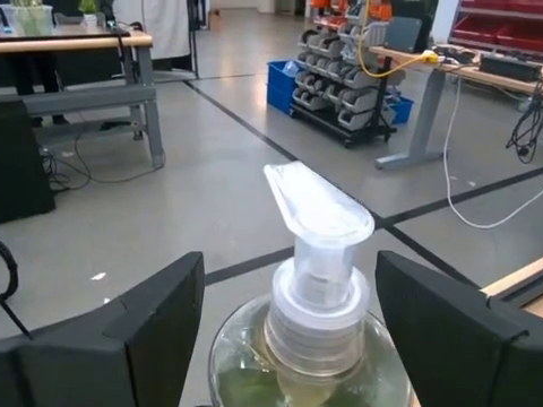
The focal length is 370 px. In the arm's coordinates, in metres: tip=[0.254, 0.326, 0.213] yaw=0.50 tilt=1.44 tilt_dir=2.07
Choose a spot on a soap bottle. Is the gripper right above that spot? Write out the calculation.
Soap bottle: pixel (306, 354)
Where the gripper would land: (293, 270)
Offset right in the picture ≈ 0.002 m
Offset up in the picture ≈ -0.021 m
Picture right, in the arm's axes = (cos(yaw), sin(yaw)) = (cos(0.50), sin(0.50)) = (0.878, 0.479)
Picture up, in the arm's axes = (-sin(yaw), cos(yaw)) = (-0.479, 0.878)
Move = offset right × picture right + offset up × picture up = 0.002 × (0.878, 0.479) + (-0.021) × (-0.479, 0.878) = (0.012, -0.017) m
Target = tip + move = (0.254, 0.326) + (0.012, -0.017) = (0.266, 0.309) m
Distance to move = √(0.012² + (-0.017)²) = 0.021 m
Lined up (within 0.02 m)? 0.021 ≥ 0.02, so no
